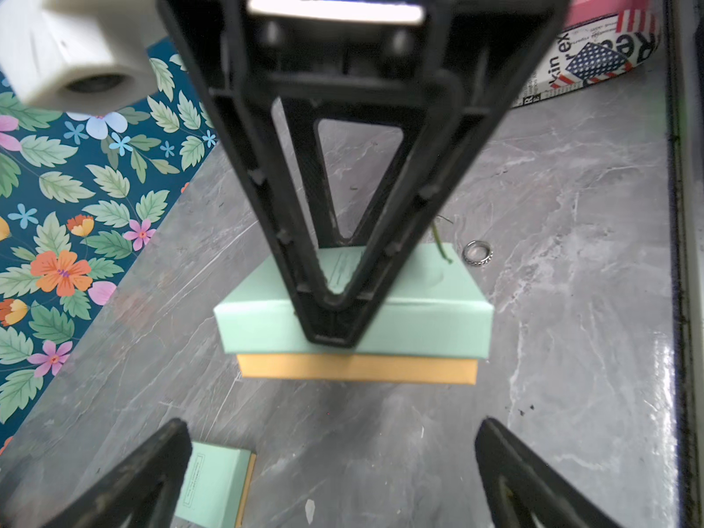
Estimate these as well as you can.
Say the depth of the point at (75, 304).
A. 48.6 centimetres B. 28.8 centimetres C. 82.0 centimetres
A
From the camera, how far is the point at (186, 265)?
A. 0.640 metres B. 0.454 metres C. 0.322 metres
B
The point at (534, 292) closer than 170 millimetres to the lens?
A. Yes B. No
B
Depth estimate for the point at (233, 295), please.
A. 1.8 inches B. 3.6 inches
B
